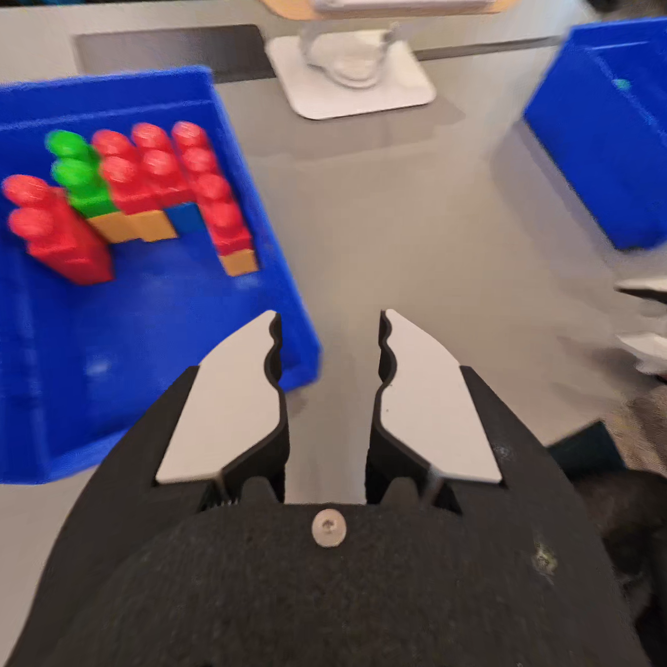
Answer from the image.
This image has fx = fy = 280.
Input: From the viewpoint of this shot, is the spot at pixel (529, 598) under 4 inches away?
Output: yes
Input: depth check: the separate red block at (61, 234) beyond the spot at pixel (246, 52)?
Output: no
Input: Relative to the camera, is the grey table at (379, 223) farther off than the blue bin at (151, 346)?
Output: yes
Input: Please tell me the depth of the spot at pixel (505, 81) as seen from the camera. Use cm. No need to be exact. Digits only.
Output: 47
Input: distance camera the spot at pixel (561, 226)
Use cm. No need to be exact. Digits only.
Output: 39
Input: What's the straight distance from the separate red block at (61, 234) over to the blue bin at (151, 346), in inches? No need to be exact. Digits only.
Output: 4
